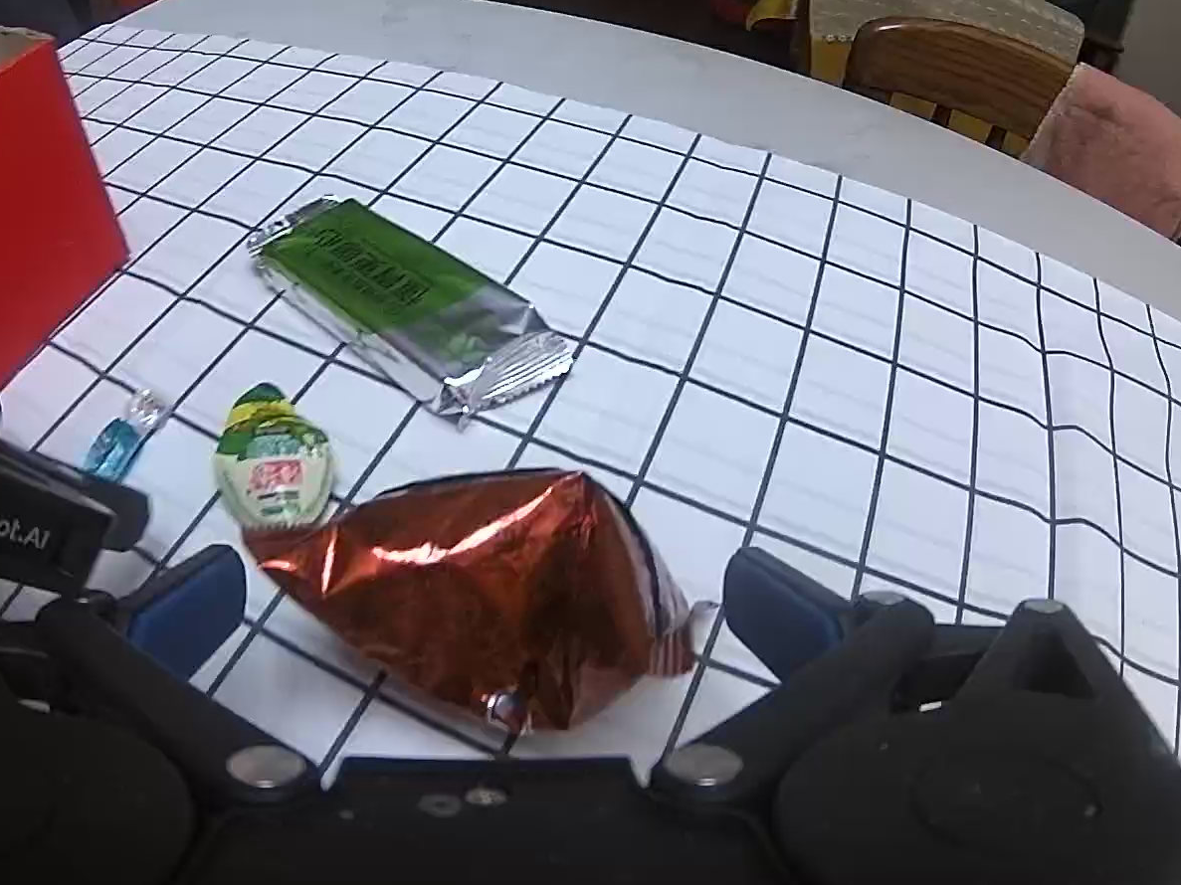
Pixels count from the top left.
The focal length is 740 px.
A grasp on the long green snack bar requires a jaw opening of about 0.05 m.
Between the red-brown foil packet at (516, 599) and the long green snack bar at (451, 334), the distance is 0.12 m.
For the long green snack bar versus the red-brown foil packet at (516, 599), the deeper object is the long green snack bar.
